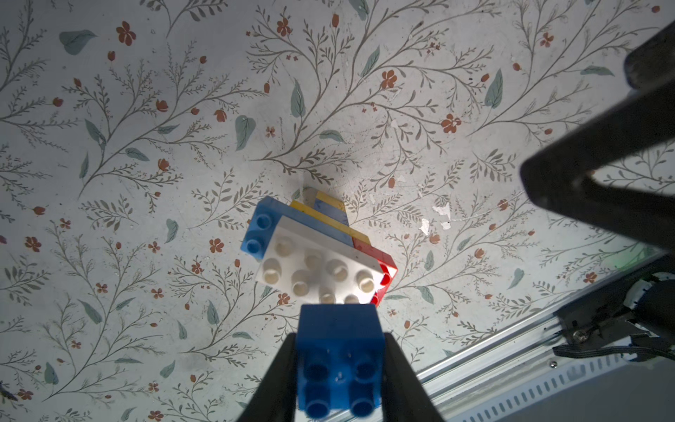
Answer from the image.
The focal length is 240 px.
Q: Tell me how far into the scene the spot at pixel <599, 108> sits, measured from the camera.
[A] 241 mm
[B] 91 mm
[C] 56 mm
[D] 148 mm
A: [A]
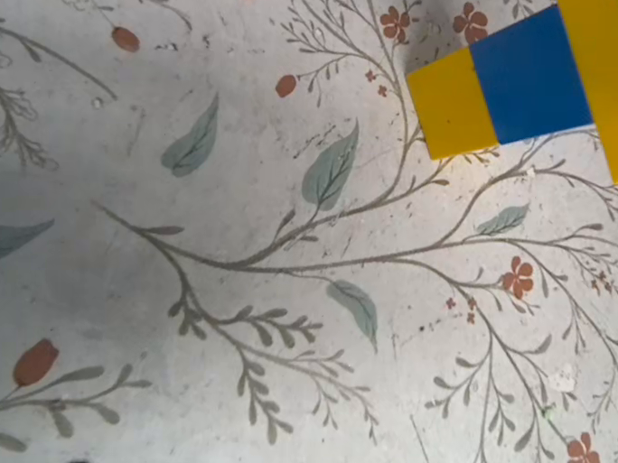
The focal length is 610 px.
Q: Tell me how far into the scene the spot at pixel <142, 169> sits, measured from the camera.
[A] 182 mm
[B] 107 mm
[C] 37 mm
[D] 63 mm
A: [A]
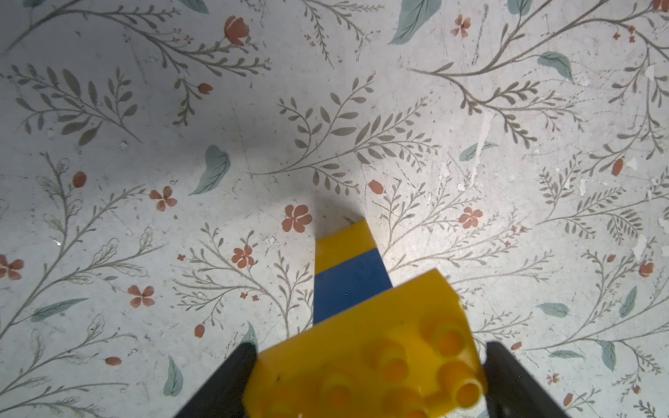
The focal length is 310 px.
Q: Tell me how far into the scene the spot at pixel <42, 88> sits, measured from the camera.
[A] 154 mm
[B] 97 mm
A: [A]
